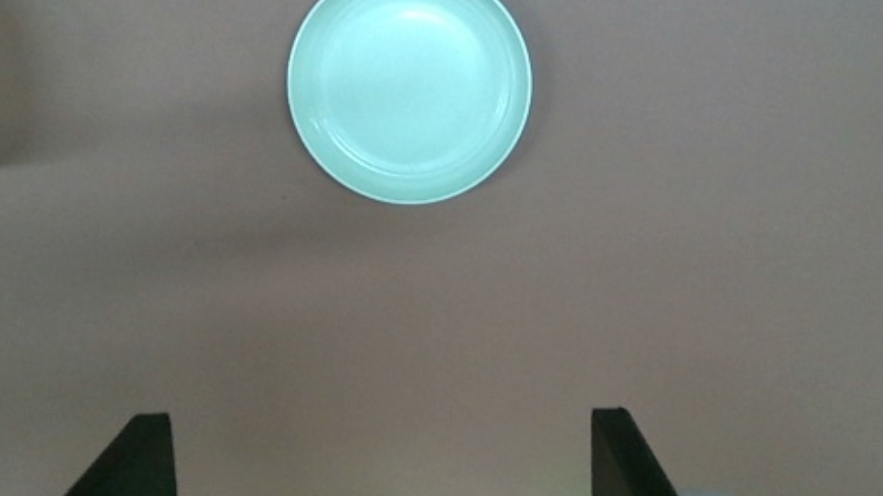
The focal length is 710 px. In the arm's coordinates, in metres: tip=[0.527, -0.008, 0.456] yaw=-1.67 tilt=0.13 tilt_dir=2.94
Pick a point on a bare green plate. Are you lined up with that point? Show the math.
Bare green plate: pixel (408, 83)
Going straight down, the gripper lands at: (430, 87)
Error right in the picture ≈ -0.019 m
Error up in the picture ≈ 0.004 m
Picture right, in the arm's axes = (cos(yaw), sin(yaw)) = (cos(-1.67), sin(-1.67)) = (-0.099, -0.995)
Picture up, in the arm's axes = (-sin(yaw), cos(yaw)) = (0.995, -0.099)
Move = error right × picture right + error up × picture up = -0.019 × (-0.099, -0.995) + 0.004 × (0.995, -0.099) = (0.006, 0.019) m
New position = tip + move = (0.527, -0.008) + (0.006, 0.019) = (0.533, 0.011) m
Length of the move = √(0.006² + 0.019²) = 0.01992 m
Lined up (within 0.02 m)? 0.01992 < 0.02, so yes
